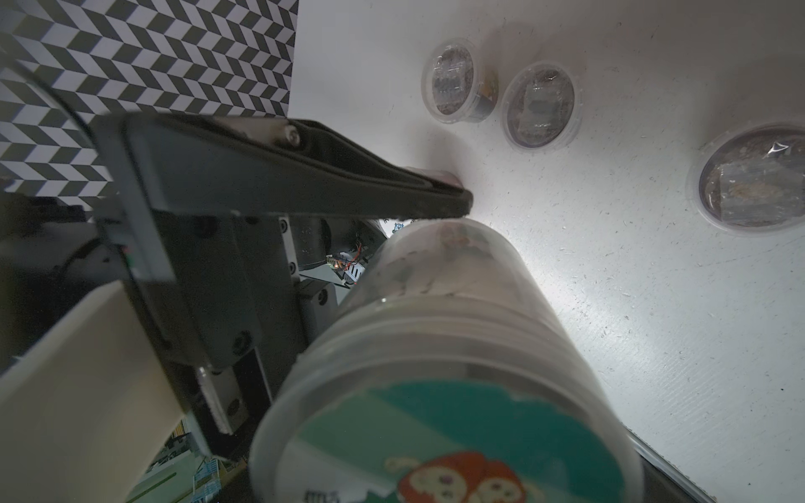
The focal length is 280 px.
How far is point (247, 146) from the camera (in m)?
0.07
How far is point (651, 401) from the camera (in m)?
0.29
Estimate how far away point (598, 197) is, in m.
0.28
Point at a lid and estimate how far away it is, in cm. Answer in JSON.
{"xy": [541, 119], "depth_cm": 24.2}
